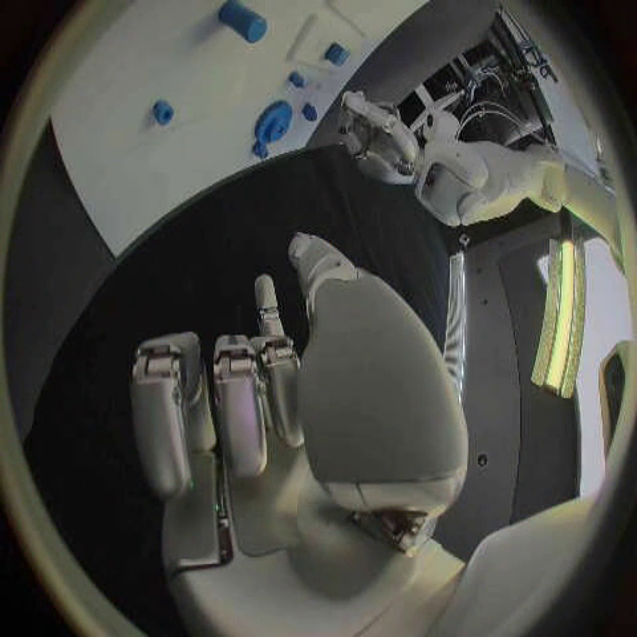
How far away from the viewer does point (x=309, y=136) sit?
A: 24.9 inches B: 11.8 inches
B: 11.8 inches
How far away from the viewer does point (x=175, y=186) sit?
A: 6.0 inches B: 1.4 inches C: 0.7 inches D: 2.9 inches
A: 6.0 inches
How far away from the viewer does point (x=451, y=251) sit?
A: 84.8 inches B: 175.4 inches C: 362.8 inches
A: 84.8 inches
How far away from the viewer does point (x=235, y=143) sit?
A: 27.8 inches B: 7.1 inches C: 14.0 inches D: 55.0 inches
B: 7.1 inches
